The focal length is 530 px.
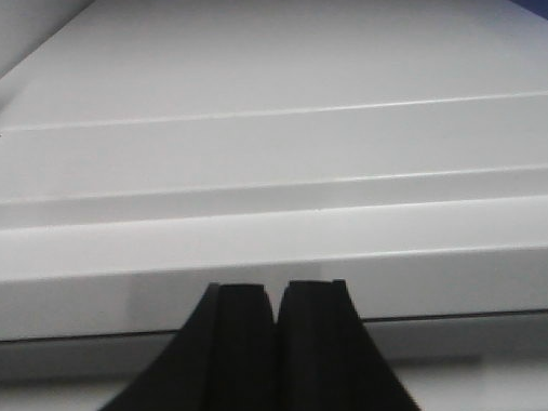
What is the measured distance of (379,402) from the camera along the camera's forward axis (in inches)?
3.05

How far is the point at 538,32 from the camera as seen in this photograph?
0.279 m

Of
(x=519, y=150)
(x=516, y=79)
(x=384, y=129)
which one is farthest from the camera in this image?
(x=516, y=79)

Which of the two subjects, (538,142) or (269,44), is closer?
(538,142)

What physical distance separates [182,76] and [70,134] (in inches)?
2.78

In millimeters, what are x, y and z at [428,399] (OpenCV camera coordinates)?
(53, 66, 186)

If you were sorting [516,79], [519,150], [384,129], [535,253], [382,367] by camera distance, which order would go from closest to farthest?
1. [382,367]
2. [535,253]
3. [519,150]
4. [384,129]
5. [516,79]

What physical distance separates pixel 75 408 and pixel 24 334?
0.139 ft

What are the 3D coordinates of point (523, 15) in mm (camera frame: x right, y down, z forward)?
(143, -109, 305)

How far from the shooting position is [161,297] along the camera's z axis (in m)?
0.159

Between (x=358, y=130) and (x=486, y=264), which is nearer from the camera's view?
(x=486, y=264)

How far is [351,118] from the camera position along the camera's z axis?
0.686 feet

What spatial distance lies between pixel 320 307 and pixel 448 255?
6.4 cm

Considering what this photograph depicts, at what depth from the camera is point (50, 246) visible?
167 millimetres

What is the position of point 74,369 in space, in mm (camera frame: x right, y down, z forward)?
(-63, 52, 173)

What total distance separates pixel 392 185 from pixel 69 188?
106mm

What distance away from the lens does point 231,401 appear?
7.9 cm

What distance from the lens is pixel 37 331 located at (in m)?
0.164

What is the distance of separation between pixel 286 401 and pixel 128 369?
0.357 ft

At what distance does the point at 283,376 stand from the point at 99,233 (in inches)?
4.14

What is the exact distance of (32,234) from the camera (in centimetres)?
17.4

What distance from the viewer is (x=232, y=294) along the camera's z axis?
10.8cm

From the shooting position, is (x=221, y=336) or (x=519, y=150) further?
(x=519, y=150)
